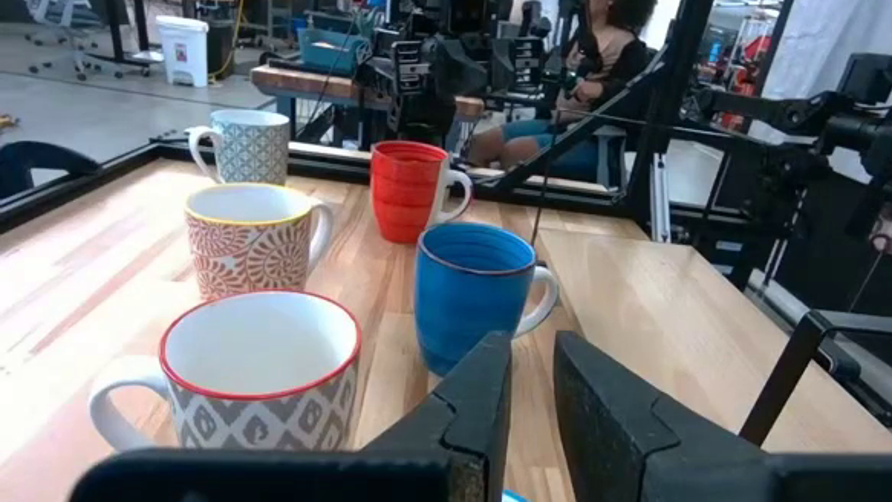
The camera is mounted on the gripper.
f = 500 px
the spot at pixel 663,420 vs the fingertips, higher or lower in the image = lower
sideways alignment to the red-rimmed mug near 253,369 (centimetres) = left: 13
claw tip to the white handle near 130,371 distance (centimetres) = 20
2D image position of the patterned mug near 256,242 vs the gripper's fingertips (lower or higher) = higher
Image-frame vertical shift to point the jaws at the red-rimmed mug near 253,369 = down
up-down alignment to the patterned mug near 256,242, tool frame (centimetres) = down: 4
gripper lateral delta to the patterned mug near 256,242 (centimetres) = left: 17
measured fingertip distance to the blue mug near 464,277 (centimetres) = 22
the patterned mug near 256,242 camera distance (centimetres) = 34
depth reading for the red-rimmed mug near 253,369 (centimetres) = 25
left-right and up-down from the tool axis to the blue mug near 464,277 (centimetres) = left: 3, down: 6
